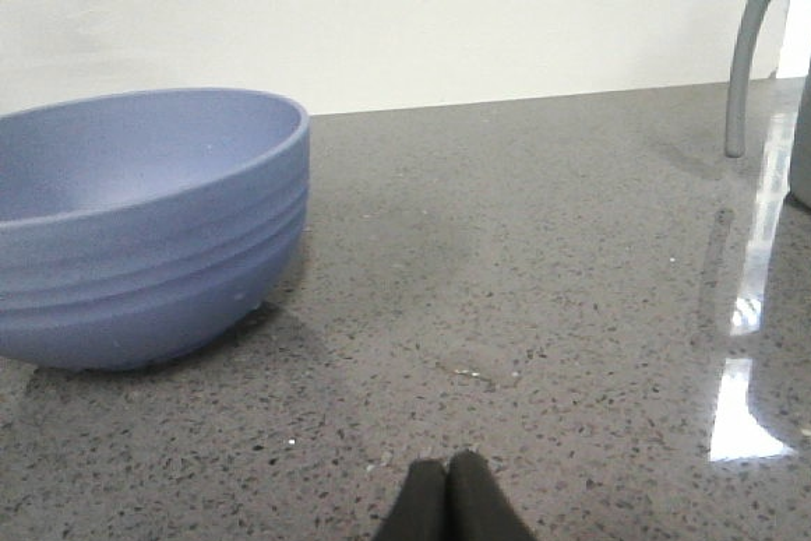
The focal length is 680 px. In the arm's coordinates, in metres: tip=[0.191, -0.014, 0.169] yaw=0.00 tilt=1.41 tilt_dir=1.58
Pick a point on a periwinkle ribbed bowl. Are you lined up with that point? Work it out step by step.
Periwinkle ribbed bowl: pixel (141, 225)
Where the gripper would land, going straight down: below the picture
Offset right in the picture ≈ -0.081 m
Offset up in the picture ≈ 0.091 m
Picture right, in the arm's axes = (cos(yaw), sin(yaw)) = (cos(0.00), sin(0.00)) = (1.000, 0.000)
Picture up, in the arm's axes = (-sin(yaw), cos(yaw)) = (0.000, 1.000)
Move = offset right * picture right + offset up * picture up = -0.081 * (1.000, 0.000) + 0.091 * (0.000, 1.000) = (-0.081, 0.091) m
New position = tip + move = (0.191, -0.014) + (-0.081, 0.091) = (0.110, 0.077) m
Distance to move = sqrt((-0.081)^2 + 0.091^2) = 0.122 m
Lined up (within 0.02 m)? 0.122 >= 0.02, so no
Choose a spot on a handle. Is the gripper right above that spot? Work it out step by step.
Handle: pixel (740, 87)
Where the gripper would land, going straight down: below the picture
Offset right in the picture ≈ 0.142 m
Offset up in the picture ≈ 0.251 m
Picture right, in the arm's axes = (cos(yaw), sin(yaw)) = (cos(0.00), sin(0.00)) = (1.000, 0.000)
Picture up, in the arm's axes = (-sin(yaw), cos(yaw)) = (0.000, 1.000)
Move = offset right * picture right + offset up * picture up = 0.142 * (1.000, 0.000) + 0.251 * (0.000, 1.000) = (0.142, 0.251) m
New position = tip + move = (0.191, -0.014) + (0.142, 0.251) = (0.333, 0.237) m
Distance to move = sqrt(0.142^2 + 0.251^2) = 0.288 m
Lined up (within 0.02 m)? 0.288 >= 0.02, so no
